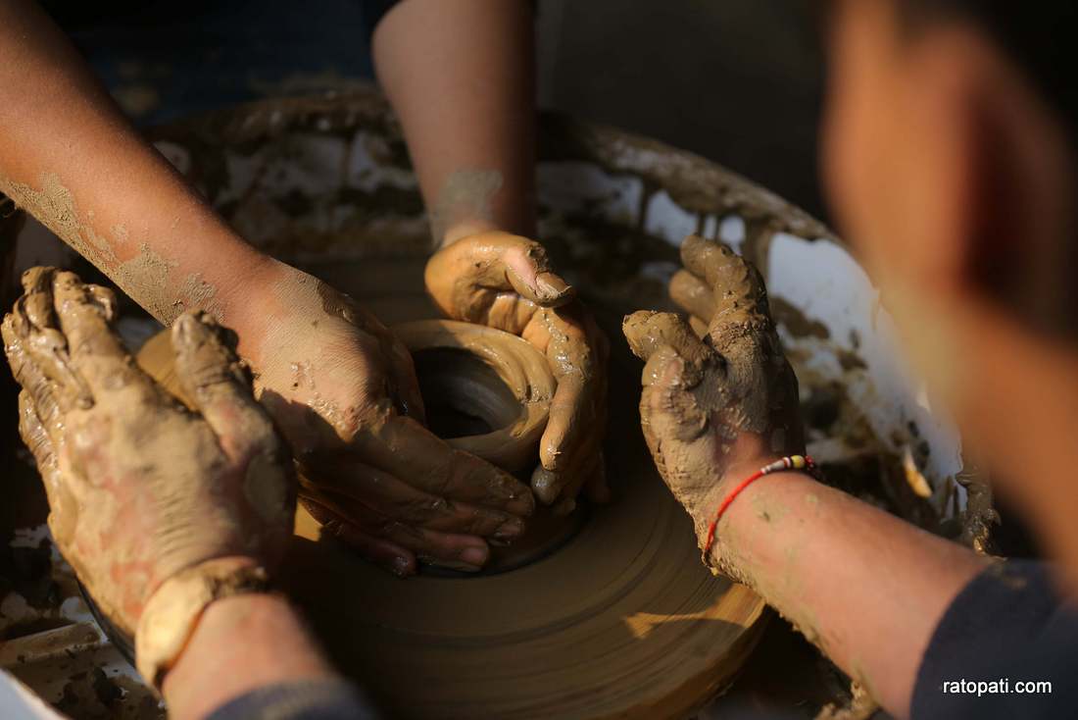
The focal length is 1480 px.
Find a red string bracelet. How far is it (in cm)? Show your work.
Position in the image: (753, 479)
Edge pixels: (704, 543), (808, 455)
Apparent span = sqrt((808 - 704)^2 + (543 - 455)^2) = 136 px
Physical span: about 6.0 cm
Distance from the camera = focal length * physical span / apparent span = 1480 * 6.0 / 136 = 65.3 cm
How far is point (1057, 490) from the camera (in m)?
0.577
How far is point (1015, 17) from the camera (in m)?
0.614
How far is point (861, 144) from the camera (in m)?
0.638
